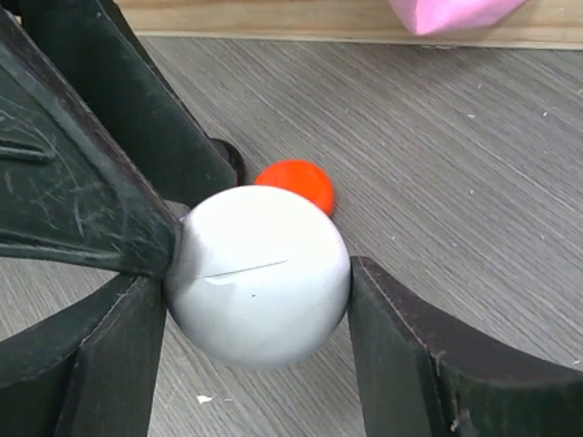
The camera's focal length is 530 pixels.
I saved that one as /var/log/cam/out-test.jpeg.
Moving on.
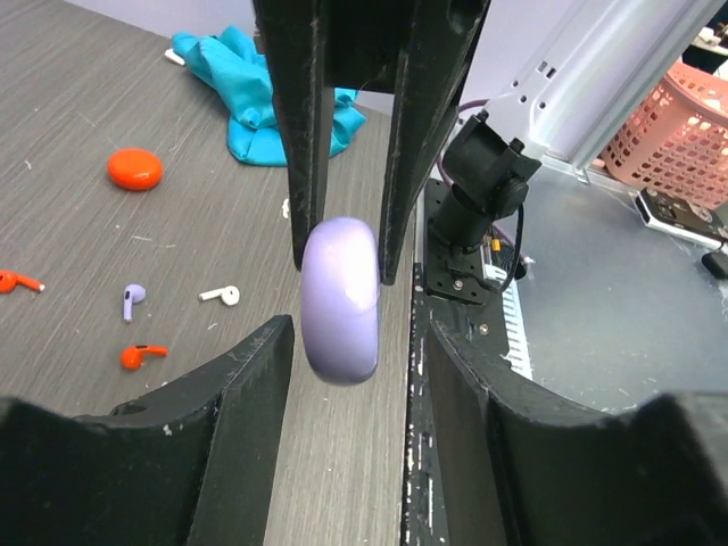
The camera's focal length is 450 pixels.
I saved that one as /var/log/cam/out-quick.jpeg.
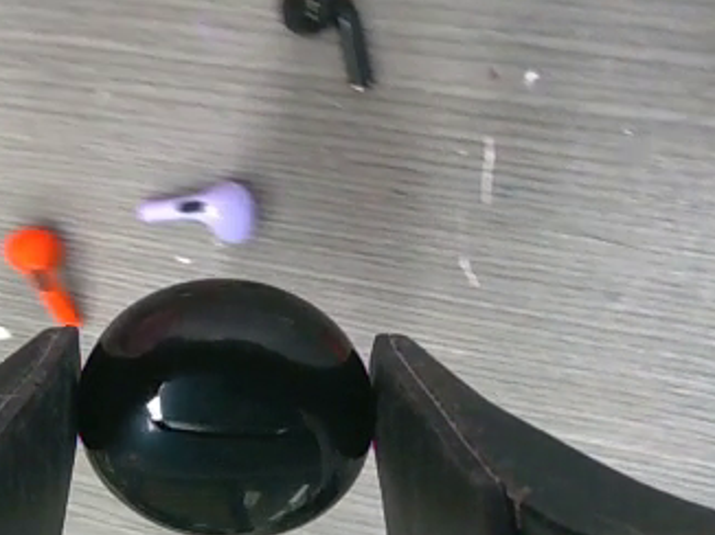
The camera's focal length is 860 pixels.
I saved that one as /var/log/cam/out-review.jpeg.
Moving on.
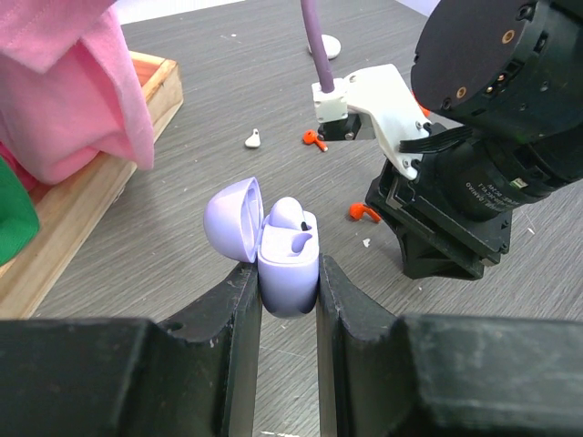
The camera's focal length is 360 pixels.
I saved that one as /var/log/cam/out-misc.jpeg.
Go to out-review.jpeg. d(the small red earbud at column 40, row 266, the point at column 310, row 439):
13 cm
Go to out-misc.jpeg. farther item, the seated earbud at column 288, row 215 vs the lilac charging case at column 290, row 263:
the seated earbud
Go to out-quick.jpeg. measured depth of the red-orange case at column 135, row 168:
43 cm
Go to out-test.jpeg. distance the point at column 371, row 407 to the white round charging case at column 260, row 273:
4 cm
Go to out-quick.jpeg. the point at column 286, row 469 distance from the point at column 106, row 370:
15 cm
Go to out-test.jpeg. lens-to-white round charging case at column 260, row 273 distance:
13 cm
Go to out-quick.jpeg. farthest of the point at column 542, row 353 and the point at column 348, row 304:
the point at column 542, row 353
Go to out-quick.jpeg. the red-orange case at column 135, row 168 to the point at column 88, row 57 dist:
24 cm
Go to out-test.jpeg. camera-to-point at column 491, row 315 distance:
28 cm
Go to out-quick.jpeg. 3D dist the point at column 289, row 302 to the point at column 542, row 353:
27 cm
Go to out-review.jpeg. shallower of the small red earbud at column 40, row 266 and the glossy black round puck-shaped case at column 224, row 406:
the glossy black round puck-shaped case
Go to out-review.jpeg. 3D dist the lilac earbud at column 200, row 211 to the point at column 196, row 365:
10 cm
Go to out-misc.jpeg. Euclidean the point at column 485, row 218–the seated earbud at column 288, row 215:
15 cm
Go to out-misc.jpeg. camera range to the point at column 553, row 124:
14 cm
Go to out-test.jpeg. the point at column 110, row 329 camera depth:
9 cm
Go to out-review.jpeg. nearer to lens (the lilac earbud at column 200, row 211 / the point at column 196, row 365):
the point at column 196, row 365
